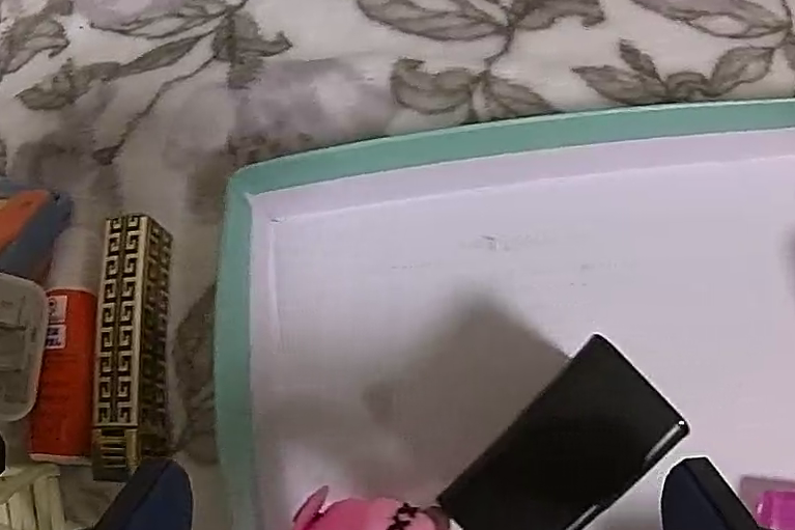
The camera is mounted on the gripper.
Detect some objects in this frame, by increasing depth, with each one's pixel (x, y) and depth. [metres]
1. patterned gold black box: [133, 419], 0.160 m
2. red bottle: [60, 419], 0.162 m

